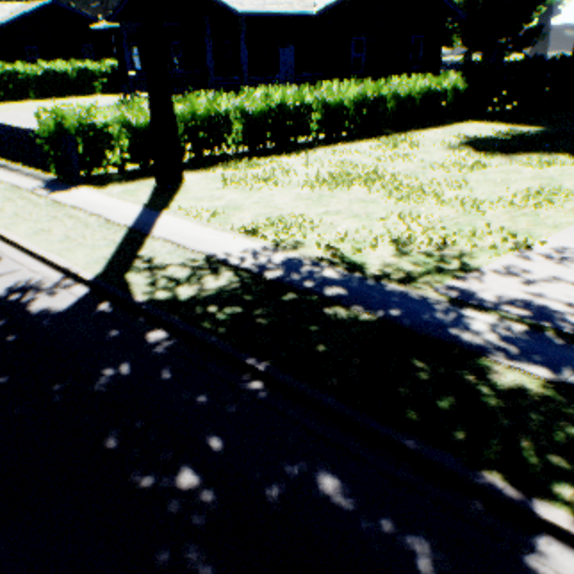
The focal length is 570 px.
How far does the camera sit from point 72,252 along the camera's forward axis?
1097cm

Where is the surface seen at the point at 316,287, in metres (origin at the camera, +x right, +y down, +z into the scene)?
(0.45, 0.08, 9.05)

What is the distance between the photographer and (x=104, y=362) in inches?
279

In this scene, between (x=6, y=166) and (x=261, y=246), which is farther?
(x=6, y=166)

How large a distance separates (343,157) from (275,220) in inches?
324

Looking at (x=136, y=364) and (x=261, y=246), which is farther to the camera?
(x=261, y=246)

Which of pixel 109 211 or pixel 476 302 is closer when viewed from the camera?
pixel 476 302

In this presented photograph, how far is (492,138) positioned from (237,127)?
10092 mm

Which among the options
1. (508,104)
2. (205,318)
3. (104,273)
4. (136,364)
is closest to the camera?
(136,364)

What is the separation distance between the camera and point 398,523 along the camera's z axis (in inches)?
172

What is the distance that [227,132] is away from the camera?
20.7m

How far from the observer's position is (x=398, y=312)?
810 centimetres

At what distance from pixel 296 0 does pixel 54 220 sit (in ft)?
68.4

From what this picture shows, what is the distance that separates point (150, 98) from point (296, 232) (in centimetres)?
679

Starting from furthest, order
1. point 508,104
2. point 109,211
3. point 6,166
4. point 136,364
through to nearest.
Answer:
point 508,104
point 6,166
point 109,211
point 136,364

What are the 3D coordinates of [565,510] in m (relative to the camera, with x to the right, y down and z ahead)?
(2.24, 1.80, 4.33)

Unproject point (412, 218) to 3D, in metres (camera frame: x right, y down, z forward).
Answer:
(2.76, -1.39, 13.12)

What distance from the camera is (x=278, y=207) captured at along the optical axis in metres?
14.3

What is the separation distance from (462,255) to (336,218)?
11.4ft

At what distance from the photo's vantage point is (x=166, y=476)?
4968 millimetres

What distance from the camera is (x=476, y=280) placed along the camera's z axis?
9.48 meters

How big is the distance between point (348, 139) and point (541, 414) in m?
20.1

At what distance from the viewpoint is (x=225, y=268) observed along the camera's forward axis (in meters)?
9.97
